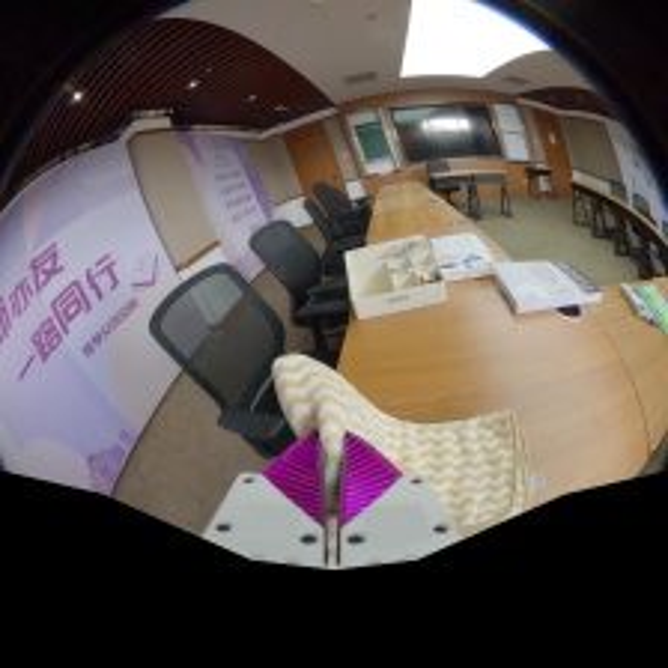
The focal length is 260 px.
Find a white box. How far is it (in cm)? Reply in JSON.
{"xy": [383, 278], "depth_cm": 62.7}
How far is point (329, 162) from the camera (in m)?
4.643
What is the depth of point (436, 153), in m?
4.058
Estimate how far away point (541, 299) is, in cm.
41.6
